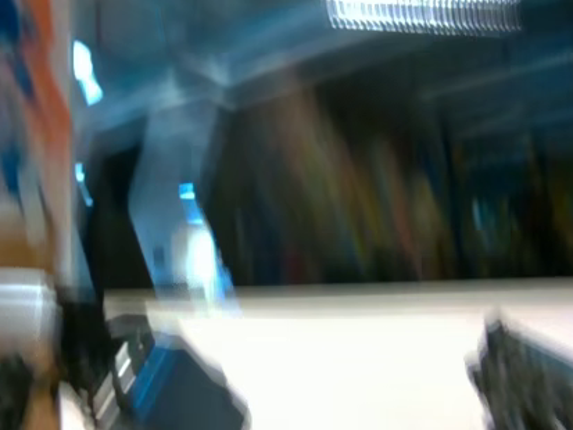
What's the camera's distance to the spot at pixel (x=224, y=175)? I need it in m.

Around 2.024 m.

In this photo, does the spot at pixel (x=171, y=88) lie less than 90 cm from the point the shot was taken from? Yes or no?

No.

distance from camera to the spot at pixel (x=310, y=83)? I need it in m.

Around 1.969 m.

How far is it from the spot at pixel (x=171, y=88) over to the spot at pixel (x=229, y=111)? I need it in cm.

Around 30.6 cm.

